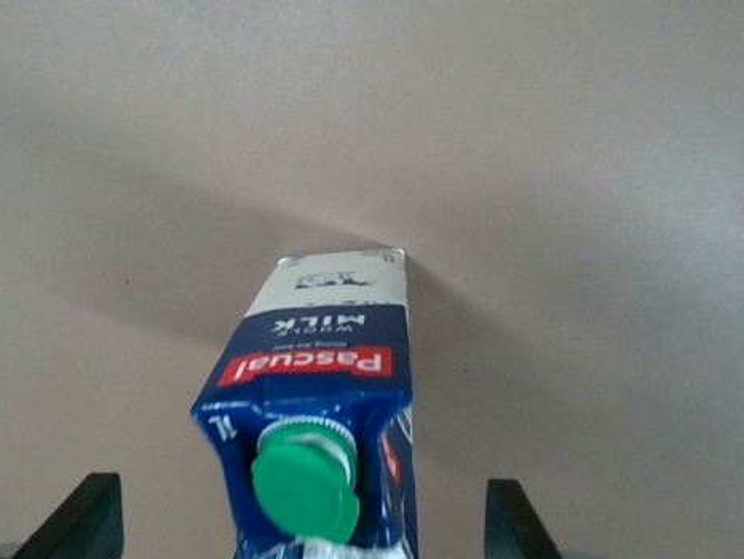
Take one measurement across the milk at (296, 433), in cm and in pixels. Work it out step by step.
Physical size ~ 6.5 cm
Edge pixels: (207, 438), (410, 428)
Size in pixels = sqrt((410 - 207)**2 + (438 - 428)**2) = 203 px
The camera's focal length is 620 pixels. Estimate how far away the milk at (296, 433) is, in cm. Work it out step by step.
Distance = focal length * physical size / size in pixels = 620 * 6.5 / 203 = 19.9 cm
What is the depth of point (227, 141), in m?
0.354
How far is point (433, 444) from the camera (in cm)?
39.8
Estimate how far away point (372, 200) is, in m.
0.359
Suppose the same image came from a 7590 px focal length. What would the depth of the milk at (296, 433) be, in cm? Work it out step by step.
Distance = focal length * physical size / size in pixels = 7590 * 6.5 / 203 = 243.0 cm
